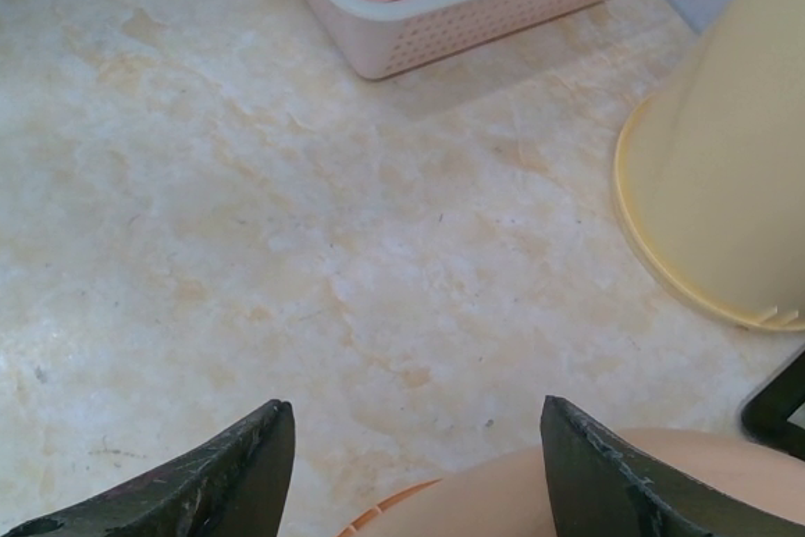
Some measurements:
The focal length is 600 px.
- How far must the arm move sideways so the gripper is aligned with the pink container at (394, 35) (inches)? Round it. Use signs: + is right.
= -1
- What is the forward (approach-axis) distance from the jaw tips to the pink container (inches)? Round it.
= 14
